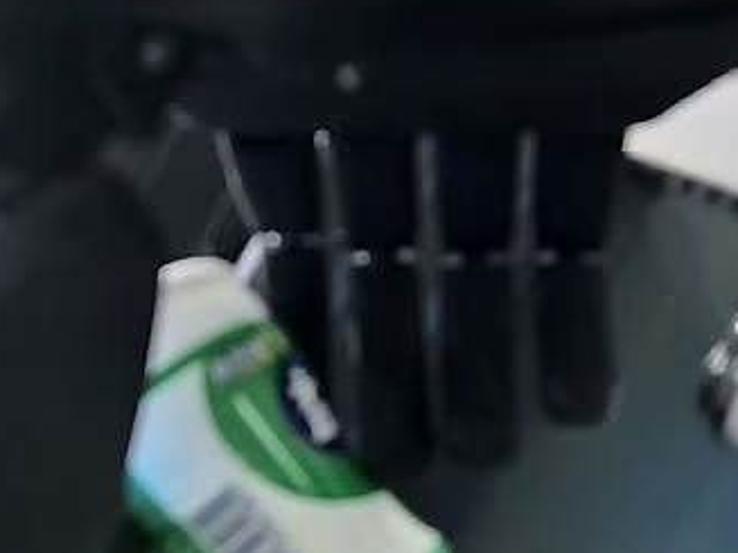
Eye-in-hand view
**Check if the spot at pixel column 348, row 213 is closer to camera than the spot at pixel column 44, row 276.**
nope

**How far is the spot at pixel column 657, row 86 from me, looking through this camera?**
The spot at pixel column 657, row 86 sits about 0.066 meters away.

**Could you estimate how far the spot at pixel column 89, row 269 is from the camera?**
I'd estimate 0.071 meters.

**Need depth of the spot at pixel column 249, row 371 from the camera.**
That's 0.112 meters.

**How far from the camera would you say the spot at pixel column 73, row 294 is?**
That's 0.071 meters.

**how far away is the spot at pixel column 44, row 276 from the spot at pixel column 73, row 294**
My estimate is 0.003 meters.

